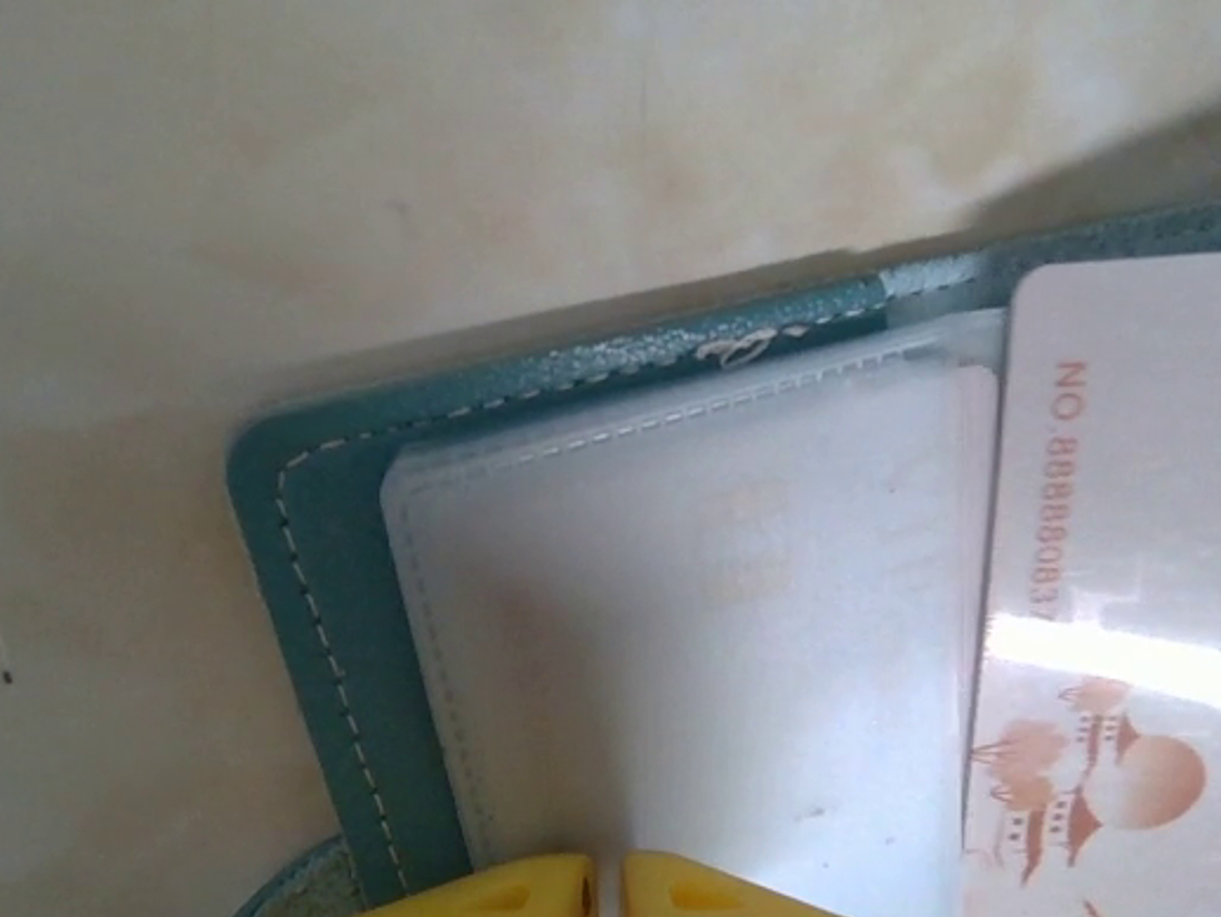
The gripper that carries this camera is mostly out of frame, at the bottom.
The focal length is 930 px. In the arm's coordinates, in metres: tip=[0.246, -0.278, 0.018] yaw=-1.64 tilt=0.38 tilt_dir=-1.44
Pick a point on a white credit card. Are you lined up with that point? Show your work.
White credit card: at (1172, 665)
Going straight down, the gripper lands at: (576, 854)
Offset right in the image: about 0.058 m
Offset up in the image: about 0.021 m
Image right, in the arm's axes = (cos(yaw), sin(yaw)) = (cos(-1.64), sin(-1.64)) = (-0.069, -0.998)
Image up, in the arm's axes = (-sin(yaw), cos(yaw)) = (0.998, -0.069)
Move = offset right * image right + offset up * image up = 0.058 * (-0.069, -0.998) + 0.021 * (0.998, -0.069) = (0.017, -0.059) m
New position = tip + move = (0.246, -0.278) + (0.017, -0.059) = (0.263, -0.337) m
Distance to move = sqrt(0.017^2 + (-0.059)^2) = 0.061 m
Lined up (within 0.02 m)? 0.061 >= 0.02, so no
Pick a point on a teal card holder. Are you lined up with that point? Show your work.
Teal card holder: at (324, 595)
Going straight down, the gripper lands at: (576, 854)
Offset right in the image: about -0.024 m
Offset up in the image: about 0.036 m
Image right, in the arm's axes = (cos(yaw), sin(yaw)) = (cos(-1.64), sin(-1.64)) = (-0.069, -0.998)
Image up, in the arm's axes = (-sin(yaw), cos(yaw)) = (0.998, -0.069)
Move = offset right * image right + offset up * image up = -0.024 * (-0.069, -0.998) + 0.036 * (0.998, -0.069) = (0.038, 0.021) m
New position = tip + move = (0.246, -0.278) + (0.038, 0.021) = (0.284, -0.257) m
Distance to move = sqrt(0.038^2 + 0.021^2) = 0.043 m
Lined up (within 0.02 m)? 0.043 >= 0.02, so no
